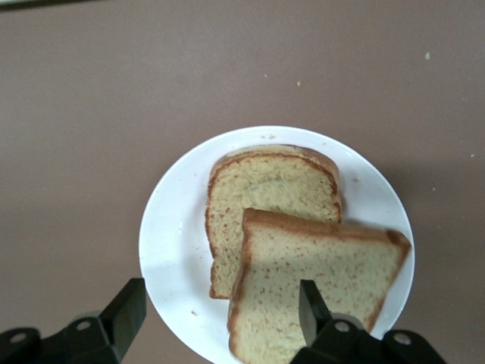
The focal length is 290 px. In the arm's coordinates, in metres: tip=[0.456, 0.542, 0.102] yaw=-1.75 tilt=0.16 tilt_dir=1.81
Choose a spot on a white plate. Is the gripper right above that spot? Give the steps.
White plate: pixel (176, 259)
Where the gripper would land: (238, 252)
Offset right in the picture ≈ -0.062 m
Offset up in the picture ≈ -0.026 m
Picture right, in the arm's axes = (cos(yaw), sin(yaw)) = (cos(-1.75), sin(-1.75)) = (-0.178, -0.984)
Picture up, in the arm's axes = (-sin(yaw), cos(yaw)) = (0.984, -0.178)
Move = offset right × picture right + offset up × picture up = -0.062 × (-0.178, -0.984) + (-0.026) × (0.984, -0.178) = (-0.015, 0.066) m
New position = tip + move = (0.456, 0.542) + (-0.015, 0.066) = (0.441, 0.608) m
Distance to move = √((-0.015)² + 0.066²) = 0.068 m
Lined up (within 0.02 m)? 0.068 ≥ 0.02, so no
